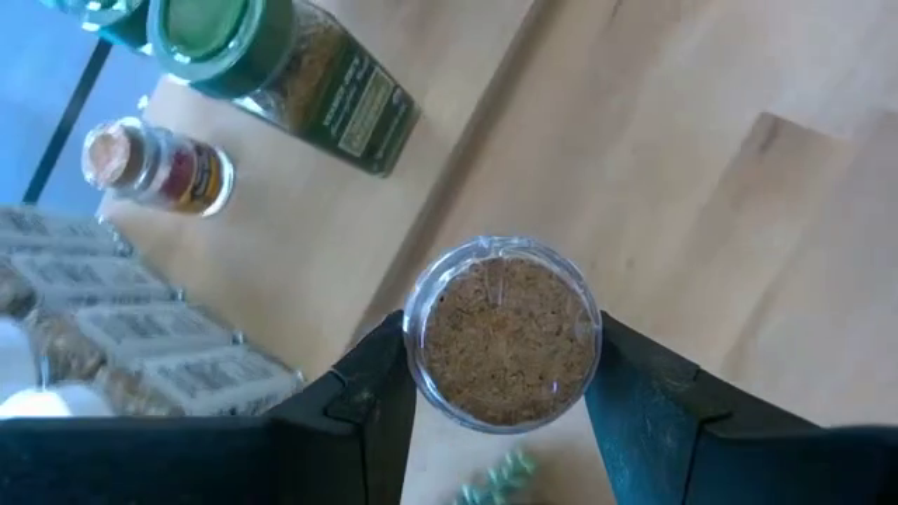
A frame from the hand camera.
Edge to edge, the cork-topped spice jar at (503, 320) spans 3.5 centimeters.
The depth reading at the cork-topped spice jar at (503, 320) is 8.0 centimeters.
